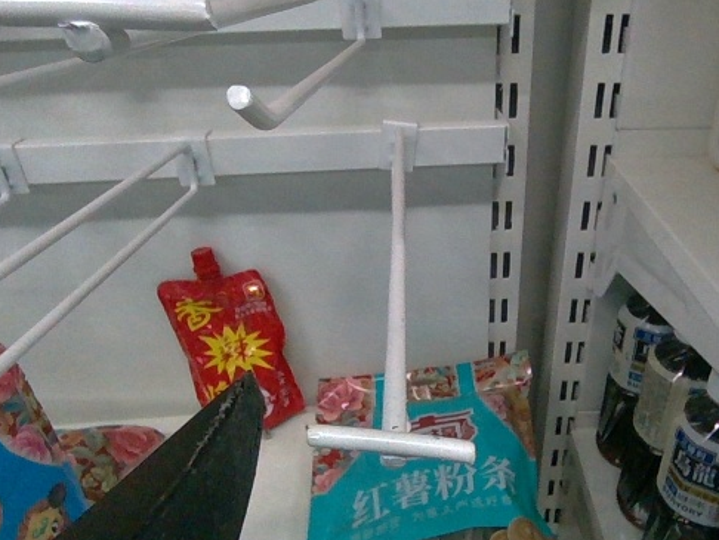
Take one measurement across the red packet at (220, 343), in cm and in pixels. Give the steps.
Physical size ≈ 8.4 cm
Edge pixels: (188, 356), (280, 320)
Apparent size = √((280 − 188)² + (356 − 320)²) = 99 px
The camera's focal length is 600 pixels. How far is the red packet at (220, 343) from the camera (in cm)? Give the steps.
Distance = focal length × physical size / apparent size = 600 × 8.4 / 99 = 50.9 cm
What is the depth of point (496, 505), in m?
0.42
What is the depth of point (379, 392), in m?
0.56
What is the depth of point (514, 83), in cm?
45.7
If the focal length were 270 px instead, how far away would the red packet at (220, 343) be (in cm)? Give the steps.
Distance = focal length × physical size / apparent size = 270 × 8.4 / 99 = 22.9 cm
